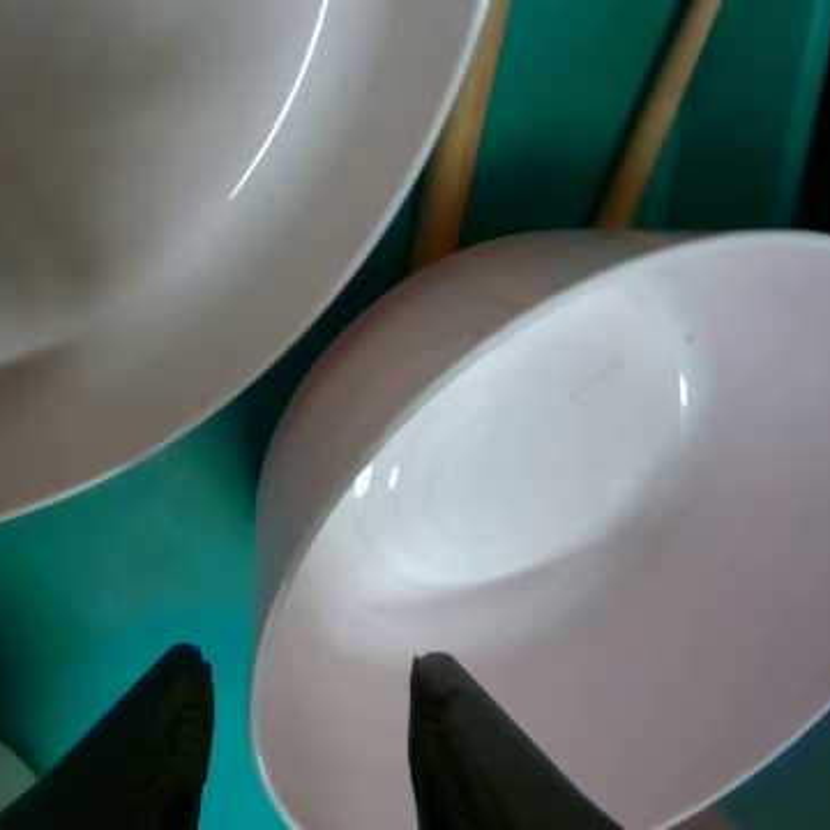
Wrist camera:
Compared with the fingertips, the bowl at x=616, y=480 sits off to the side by 64 mm right.
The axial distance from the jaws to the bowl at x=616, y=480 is 65 mm.
